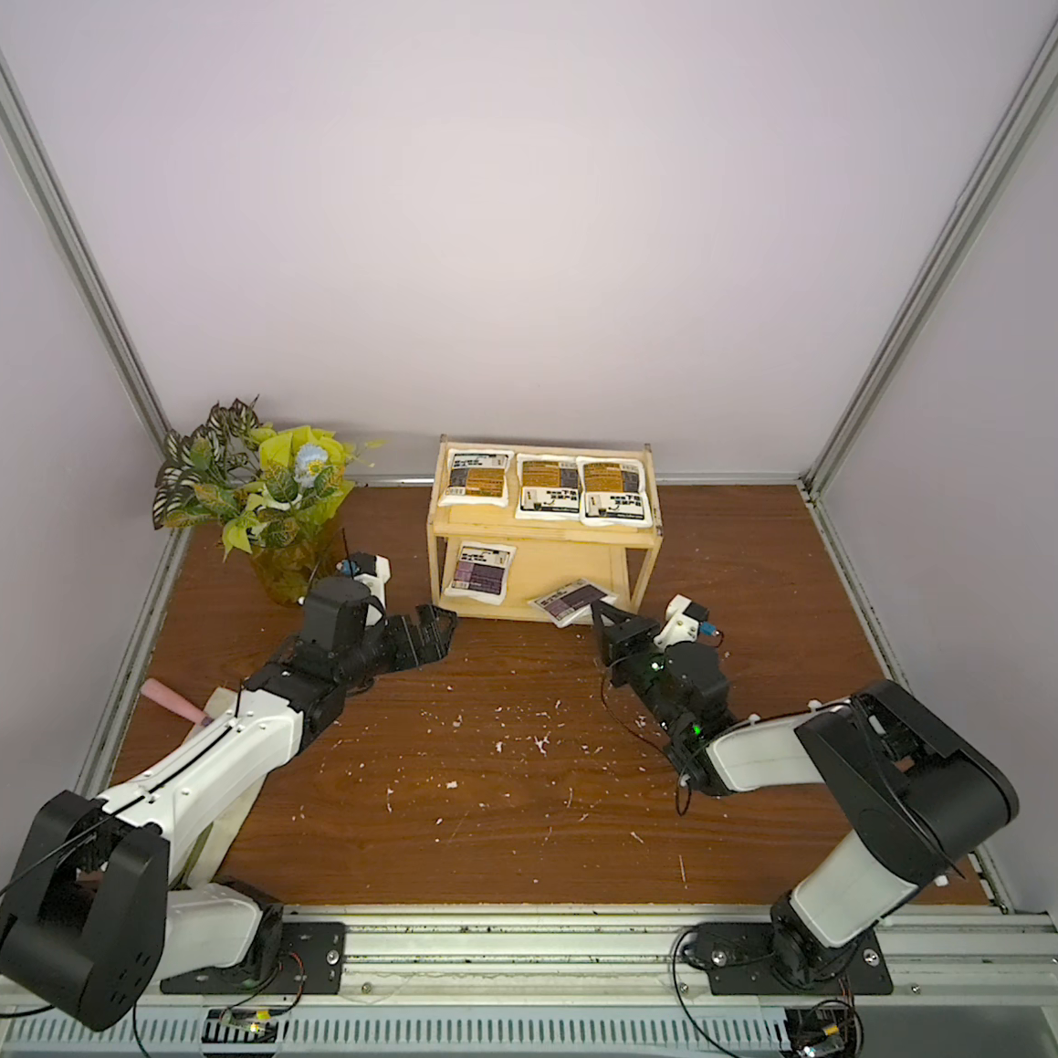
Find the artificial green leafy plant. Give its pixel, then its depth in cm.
(231, 471), 102.5 cm
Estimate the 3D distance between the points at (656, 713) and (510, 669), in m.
0.267
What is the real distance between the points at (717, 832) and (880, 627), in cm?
49.8
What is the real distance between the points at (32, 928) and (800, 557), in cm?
113.8
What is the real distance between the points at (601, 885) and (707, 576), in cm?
52.9
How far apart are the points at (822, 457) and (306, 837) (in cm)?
107.8
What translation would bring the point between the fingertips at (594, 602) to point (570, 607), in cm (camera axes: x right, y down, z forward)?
-2.9, 0.8, 2.0
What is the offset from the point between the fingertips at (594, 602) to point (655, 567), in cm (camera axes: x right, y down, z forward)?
8.3, -4.9, -0.3
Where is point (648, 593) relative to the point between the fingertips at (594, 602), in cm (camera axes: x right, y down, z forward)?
8.6, -0.9, 4.3
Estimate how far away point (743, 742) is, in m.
0.648
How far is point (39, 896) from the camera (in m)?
0.425
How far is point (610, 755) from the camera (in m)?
0.910
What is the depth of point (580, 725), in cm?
93.6
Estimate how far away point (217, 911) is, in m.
0.587
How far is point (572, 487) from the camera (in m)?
0.919
